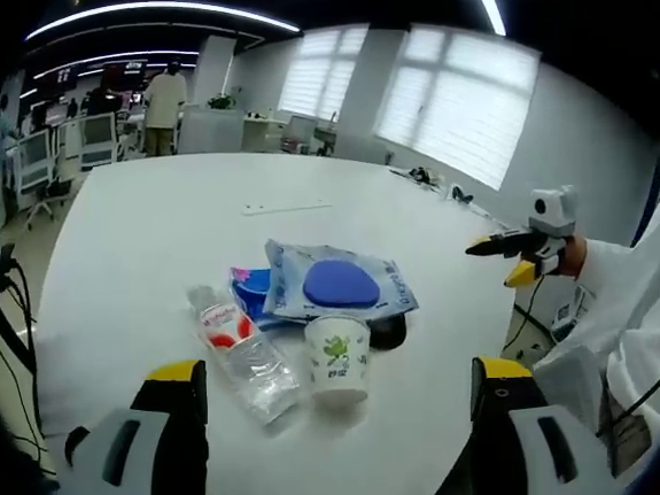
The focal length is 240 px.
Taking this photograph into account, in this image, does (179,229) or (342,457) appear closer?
(342,457)

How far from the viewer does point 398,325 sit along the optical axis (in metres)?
0.335

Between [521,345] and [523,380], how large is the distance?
225.0cm

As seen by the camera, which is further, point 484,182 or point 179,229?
point 484,182

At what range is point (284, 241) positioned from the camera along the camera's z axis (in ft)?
1.534

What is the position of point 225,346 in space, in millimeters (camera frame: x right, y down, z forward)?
(-95, 88, 192)

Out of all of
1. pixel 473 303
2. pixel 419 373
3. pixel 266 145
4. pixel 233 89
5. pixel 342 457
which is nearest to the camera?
pixel 342 457

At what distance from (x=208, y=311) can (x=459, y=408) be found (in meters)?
0.326

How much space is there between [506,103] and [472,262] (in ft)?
7.421

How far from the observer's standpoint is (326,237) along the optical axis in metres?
0.528

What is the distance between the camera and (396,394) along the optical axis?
0.796 ft

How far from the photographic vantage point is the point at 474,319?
1.328 feet

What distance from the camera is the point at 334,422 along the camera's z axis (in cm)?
19.9

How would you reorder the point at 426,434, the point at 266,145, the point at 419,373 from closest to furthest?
the point at 426,434 → the point at 419,373 → the point at 266,145

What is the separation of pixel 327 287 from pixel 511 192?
7.985ft

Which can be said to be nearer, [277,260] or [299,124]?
[277,260]

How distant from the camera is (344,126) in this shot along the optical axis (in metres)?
3.133

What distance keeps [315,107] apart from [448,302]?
3.895 m

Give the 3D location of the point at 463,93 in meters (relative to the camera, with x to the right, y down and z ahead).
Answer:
(1.414, -1.688, 1.938)

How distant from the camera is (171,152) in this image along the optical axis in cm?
212.6

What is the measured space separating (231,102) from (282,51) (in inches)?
84.81

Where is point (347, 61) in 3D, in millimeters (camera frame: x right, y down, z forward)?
(229, -2826, 2874)

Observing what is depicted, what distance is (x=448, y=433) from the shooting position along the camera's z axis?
0.649 feet
